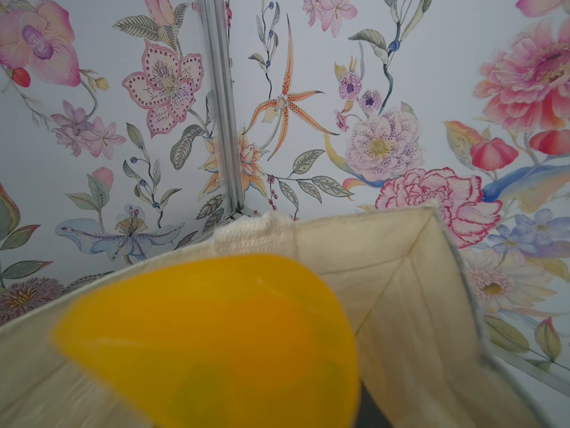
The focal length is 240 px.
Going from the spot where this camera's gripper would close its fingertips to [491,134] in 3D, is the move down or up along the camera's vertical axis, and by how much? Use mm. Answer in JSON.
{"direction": "up", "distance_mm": 137}

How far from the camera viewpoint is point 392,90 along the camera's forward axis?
1.114ft

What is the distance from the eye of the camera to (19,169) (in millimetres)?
319

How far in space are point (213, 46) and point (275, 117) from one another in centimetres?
17.9

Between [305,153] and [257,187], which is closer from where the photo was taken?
[305,153]

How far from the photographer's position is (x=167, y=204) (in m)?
0.518

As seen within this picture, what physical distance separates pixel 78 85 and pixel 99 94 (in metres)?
0.028

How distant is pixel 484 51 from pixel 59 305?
415 millimetres

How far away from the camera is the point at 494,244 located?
35.3 cm

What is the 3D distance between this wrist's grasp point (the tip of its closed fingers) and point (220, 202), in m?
0.566

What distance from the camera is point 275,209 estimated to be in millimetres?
596

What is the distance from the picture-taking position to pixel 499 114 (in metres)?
0.289

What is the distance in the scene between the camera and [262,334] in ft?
0.290

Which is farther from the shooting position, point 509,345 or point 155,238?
point 155,238

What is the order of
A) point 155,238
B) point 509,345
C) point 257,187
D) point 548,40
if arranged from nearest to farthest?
1. point 548,40
2. point 509,345
3. point 155,238
4. point 257,187

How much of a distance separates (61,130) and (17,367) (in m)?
0.385

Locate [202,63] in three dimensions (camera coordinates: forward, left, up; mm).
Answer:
(470, 169, 286)

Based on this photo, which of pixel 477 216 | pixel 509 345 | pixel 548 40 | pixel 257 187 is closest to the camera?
pixel 548 40

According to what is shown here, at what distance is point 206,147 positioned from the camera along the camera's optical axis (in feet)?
1.789

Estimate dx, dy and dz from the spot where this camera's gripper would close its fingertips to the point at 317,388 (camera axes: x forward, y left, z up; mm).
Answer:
(-22, -15, -2)

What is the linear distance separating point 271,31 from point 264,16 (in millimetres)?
25

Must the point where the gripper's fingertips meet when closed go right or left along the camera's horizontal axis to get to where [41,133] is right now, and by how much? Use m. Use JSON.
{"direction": "left", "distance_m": 0.350}

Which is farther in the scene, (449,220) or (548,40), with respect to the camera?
(449,220)

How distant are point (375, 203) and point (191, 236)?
17.19 inches

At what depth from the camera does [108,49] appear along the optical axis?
0.348 meters

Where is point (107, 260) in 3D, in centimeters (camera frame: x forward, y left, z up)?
(45.9, 35.5, -8.6)

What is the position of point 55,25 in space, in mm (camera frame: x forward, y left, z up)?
(296, 311, 236)
